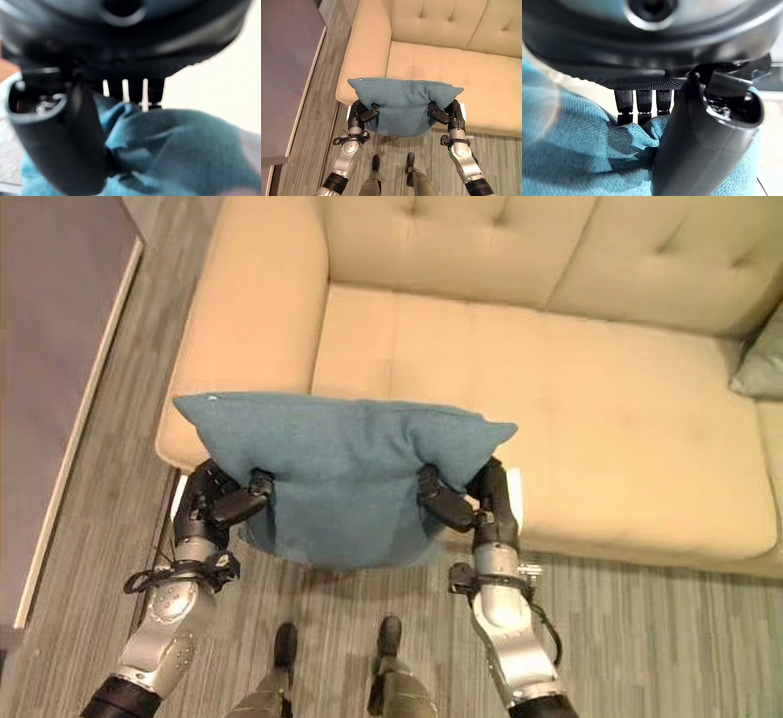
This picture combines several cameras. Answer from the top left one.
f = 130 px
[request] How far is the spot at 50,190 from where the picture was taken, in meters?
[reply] 0.119 m
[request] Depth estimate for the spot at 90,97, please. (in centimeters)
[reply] 7.5 cm
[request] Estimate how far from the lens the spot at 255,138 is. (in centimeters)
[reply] 10.9 cm
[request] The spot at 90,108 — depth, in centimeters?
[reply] 7.5 cm
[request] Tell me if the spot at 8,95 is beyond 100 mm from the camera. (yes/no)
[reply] No
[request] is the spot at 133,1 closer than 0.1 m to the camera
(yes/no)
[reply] Yes
